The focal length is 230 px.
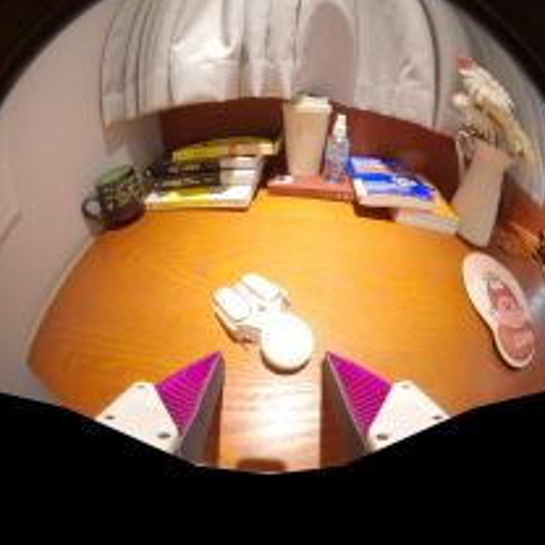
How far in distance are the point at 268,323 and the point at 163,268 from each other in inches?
6.90

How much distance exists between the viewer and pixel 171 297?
25.3cm

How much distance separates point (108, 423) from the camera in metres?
0.057

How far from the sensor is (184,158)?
38.8cm

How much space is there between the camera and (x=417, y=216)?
0.336m

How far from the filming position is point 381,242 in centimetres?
32.1

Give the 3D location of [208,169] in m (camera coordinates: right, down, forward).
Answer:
(-0.117, -0.188, 0.377)

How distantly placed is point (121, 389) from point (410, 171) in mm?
603

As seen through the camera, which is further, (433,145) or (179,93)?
(433,145)

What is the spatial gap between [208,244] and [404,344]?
0.282m

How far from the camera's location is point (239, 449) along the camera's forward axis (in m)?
0.142

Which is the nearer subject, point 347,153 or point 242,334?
point 242,334

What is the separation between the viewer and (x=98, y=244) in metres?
0.330

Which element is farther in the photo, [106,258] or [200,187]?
[200,187]

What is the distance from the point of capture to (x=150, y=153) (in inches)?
18.30

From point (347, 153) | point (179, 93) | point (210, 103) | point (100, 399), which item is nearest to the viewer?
point (100, 399)

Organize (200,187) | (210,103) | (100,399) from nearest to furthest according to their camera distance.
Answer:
1. (100,399)
2. (200,187)
3. (210,103)

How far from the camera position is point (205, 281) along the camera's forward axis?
10.62 inches

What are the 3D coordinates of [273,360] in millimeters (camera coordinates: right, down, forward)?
(1, 73, 181)

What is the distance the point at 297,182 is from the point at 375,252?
201 millimetres

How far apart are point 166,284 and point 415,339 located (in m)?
0.301

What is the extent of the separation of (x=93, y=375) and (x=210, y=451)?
154 millimetres

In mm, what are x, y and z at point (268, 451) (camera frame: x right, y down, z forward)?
(-3, 145, 142)
